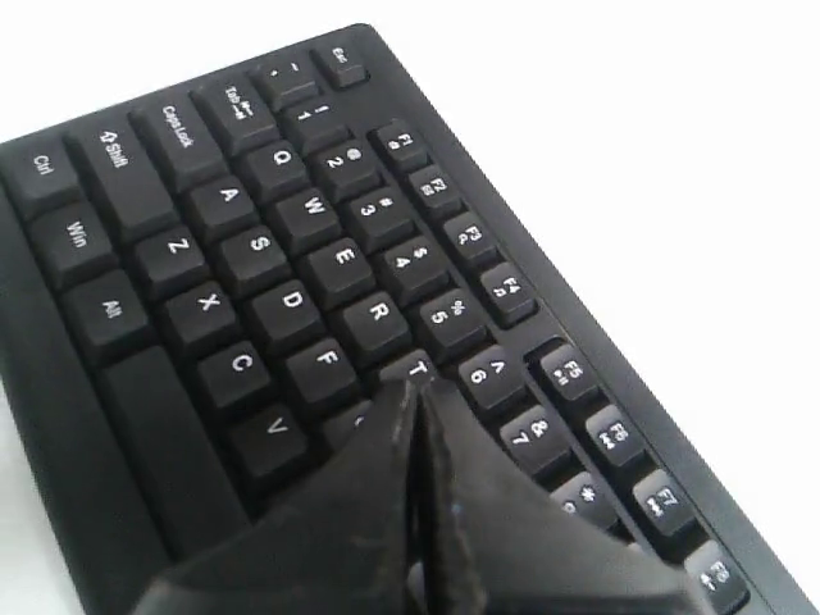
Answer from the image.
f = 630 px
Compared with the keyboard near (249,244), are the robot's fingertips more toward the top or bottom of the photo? bottom
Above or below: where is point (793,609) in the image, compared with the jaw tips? below
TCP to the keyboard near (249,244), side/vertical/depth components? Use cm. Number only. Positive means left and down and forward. [+4.5, -2.3, +6.6]
